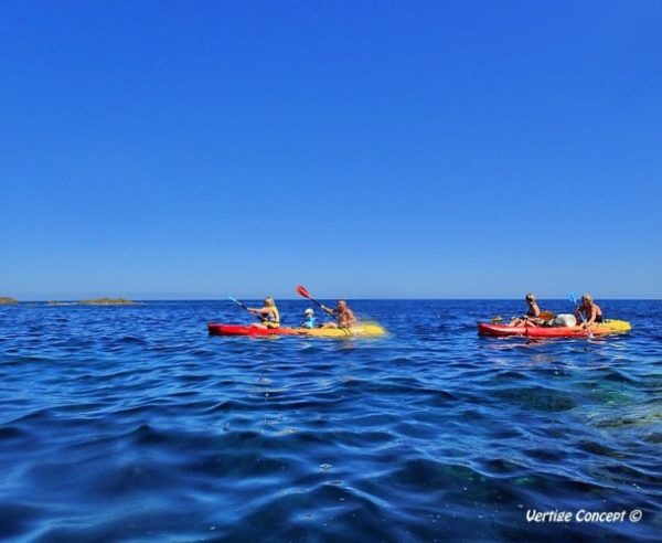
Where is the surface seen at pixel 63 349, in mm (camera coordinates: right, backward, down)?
(-8657, -15586, 2517)

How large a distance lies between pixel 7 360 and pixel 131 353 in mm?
3220

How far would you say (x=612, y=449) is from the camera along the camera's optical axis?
17.7ft

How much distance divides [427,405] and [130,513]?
494cm

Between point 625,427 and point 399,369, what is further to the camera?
point 399,369

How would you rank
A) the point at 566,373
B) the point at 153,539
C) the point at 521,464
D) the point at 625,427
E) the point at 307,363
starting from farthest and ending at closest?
1. the point at 307,363
2. the point at 566,373
3. the point at 625,427
4. the point at 521,464
5. the point at 153,539

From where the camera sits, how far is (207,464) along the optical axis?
4.95 metres

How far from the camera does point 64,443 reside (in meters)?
5.63

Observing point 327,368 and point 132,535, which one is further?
point 327,368

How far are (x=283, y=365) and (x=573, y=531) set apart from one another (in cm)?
892

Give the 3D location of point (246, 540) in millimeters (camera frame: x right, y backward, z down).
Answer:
(-607, -3467, 1933)

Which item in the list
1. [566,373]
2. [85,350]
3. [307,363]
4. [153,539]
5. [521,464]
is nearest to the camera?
[153,539]

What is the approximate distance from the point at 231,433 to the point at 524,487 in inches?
134

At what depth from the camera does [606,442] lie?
5664mm

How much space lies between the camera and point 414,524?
12.3 ft

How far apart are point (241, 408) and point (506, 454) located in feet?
12.8

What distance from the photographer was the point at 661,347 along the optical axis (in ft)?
53.4

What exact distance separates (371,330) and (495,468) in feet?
49.7

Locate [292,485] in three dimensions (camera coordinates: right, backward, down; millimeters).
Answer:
(-351, -4438, 1967)

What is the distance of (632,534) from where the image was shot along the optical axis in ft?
11.9

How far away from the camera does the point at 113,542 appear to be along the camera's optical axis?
339 cm

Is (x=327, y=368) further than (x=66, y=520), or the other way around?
(x=327, y=368)

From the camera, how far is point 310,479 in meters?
4.57
